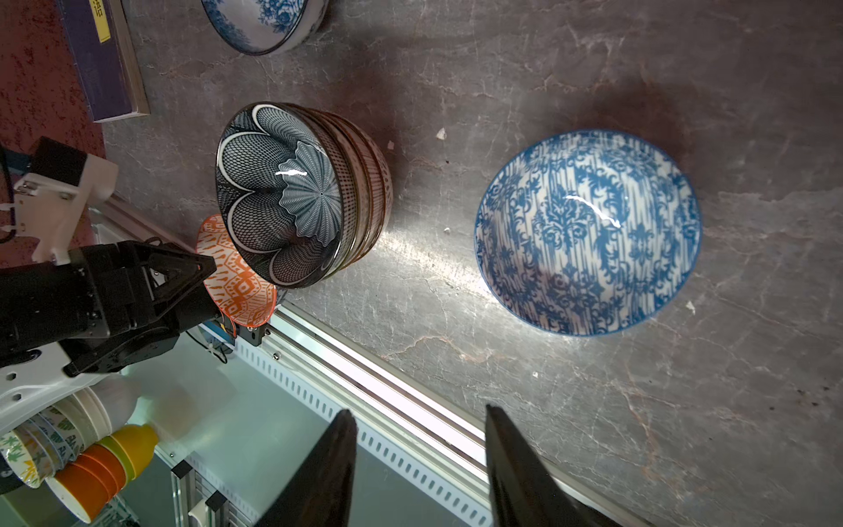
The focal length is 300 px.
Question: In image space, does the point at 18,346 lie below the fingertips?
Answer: No.

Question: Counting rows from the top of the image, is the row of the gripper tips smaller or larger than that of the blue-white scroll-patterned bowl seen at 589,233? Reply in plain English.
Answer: The row number is larger for the gripper tips.

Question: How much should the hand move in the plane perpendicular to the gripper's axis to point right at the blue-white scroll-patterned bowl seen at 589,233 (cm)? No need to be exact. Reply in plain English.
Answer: You point straight at the blue-white scroll-patterned bowl seen at 589,233 after moving 12 cm right and 1 cm up.

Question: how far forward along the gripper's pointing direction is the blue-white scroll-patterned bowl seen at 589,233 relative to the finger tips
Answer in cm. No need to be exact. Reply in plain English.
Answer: Moving straight along its axis, the tool tip reaches the level of the blue-white scroll-patterned bowl seen at 589,233 after 14 cm.

